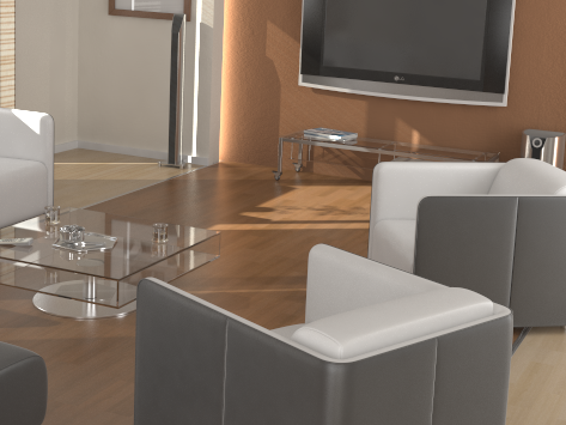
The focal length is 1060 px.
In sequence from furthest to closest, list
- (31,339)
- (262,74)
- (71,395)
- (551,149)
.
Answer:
(262,74) > (551,149) > (31,339) > (71,395)

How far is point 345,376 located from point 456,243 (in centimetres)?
207

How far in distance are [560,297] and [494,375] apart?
182 centimetres

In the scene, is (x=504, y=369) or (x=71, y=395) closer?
(x=504, y=369)

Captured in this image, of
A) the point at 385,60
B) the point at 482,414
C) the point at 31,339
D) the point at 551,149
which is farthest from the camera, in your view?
the point at 385,60

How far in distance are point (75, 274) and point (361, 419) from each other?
7.92 ft

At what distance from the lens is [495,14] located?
23.8ft

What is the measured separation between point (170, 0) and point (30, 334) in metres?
4.12

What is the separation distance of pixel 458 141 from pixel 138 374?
472 centimetres

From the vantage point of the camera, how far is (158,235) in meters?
5.00

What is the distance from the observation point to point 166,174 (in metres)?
7.91

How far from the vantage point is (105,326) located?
15.6 feet

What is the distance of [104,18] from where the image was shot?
8.41 metres

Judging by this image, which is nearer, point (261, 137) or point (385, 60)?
point (385, 60)

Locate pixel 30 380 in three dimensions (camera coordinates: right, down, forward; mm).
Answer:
(-827, 547, 3542)

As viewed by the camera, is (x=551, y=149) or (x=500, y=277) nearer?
(x=500, y=277)

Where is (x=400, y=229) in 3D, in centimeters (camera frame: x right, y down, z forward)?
(57, 8, 511)

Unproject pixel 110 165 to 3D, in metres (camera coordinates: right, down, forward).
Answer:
(-1.31, -0.36, 8.11)

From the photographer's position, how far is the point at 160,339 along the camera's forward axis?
326 centimetres

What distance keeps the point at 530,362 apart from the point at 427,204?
0.80 m

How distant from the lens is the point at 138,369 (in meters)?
3.39

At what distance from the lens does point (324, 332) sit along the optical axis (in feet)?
9.17

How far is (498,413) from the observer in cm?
316
